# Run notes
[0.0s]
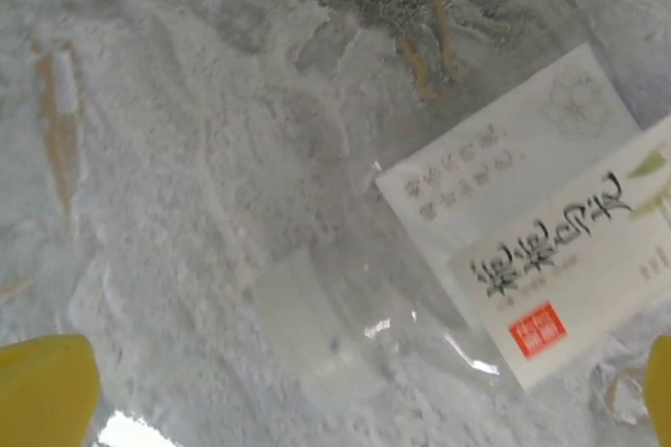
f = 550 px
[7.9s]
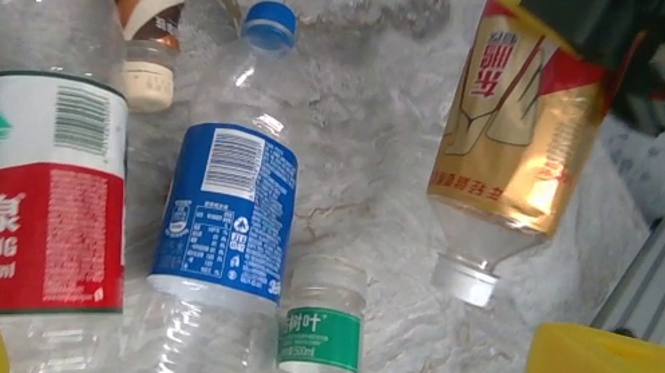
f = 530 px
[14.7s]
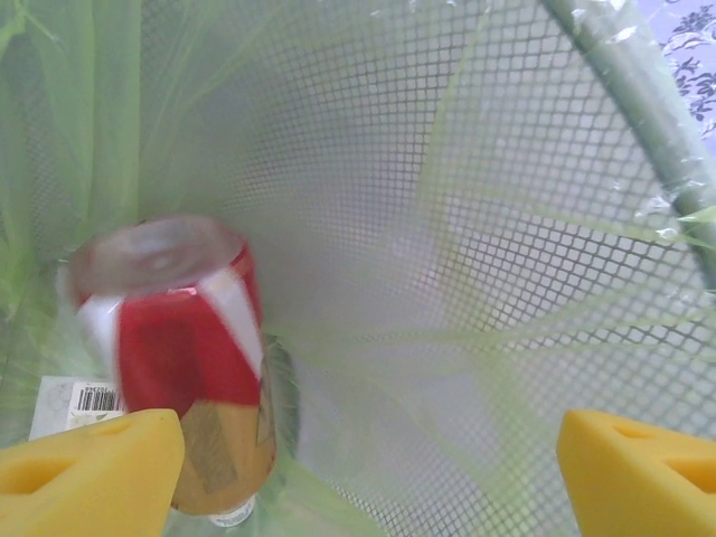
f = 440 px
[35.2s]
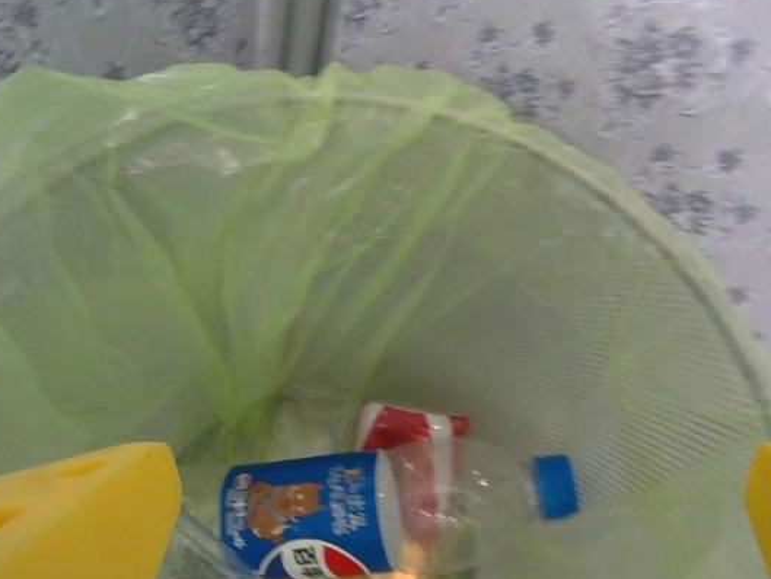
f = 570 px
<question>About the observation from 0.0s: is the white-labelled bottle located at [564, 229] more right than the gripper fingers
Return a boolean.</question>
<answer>true</answer>
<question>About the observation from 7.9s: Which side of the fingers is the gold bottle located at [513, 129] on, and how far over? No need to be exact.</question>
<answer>12 centimetres right</answer>
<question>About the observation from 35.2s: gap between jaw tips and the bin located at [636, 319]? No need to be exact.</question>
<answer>around 16 centimetres</answer>
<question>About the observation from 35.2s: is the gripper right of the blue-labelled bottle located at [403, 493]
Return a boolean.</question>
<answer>true</answer>
